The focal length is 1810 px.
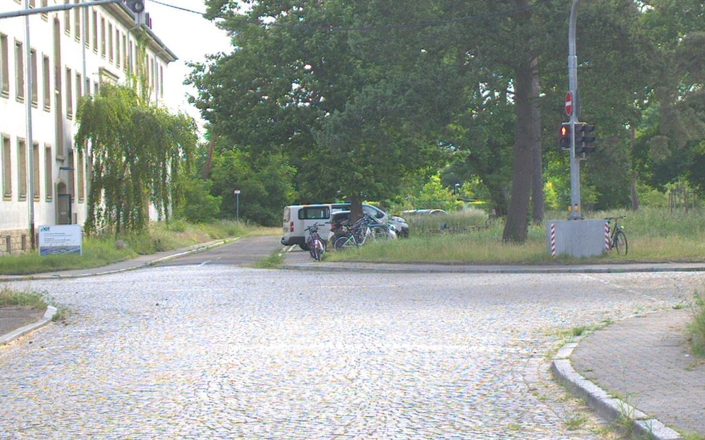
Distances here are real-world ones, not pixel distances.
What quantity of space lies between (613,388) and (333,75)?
171 ft

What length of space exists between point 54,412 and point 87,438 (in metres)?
1.82

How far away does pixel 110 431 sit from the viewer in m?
12.7

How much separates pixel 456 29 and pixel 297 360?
30.9m

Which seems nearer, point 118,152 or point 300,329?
point 300,329

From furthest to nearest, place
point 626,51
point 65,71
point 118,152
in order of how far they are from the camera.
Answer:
1. point 118,152
2. point 65,71
3. point 626,51

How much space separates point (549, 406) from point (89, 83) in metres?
64.4

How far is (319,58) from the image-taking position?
62809mm

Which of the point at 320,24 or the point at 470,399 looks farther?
the point at 320,24

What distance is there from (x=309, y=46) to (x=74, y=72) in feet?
49.0

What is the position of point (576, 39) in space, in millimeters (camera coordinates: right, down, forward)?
(5948, -4767, 47928)

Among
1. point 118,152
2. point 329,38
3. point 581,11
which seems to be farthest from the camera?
point 118,152

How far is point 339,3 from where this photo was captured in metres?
63.6

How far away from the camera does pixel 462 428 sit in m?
12.6

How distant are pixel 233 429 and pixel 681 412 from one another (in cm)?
313

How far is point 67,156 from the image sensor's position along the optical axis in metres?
70.8

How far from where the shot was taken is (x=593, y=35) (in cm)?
4763

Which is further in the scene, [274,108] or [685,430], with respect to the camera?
[274,108]

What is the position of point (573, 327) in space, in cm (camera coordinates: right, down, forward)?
(283, 137, 2313)

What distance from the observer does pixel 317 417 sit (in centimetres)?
1325

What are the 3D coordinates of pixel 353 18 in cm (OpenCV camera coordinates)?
(3, -687, 6200)

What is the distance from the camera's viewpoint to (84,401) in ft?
48.4

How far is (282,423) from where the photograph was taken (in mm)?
12848
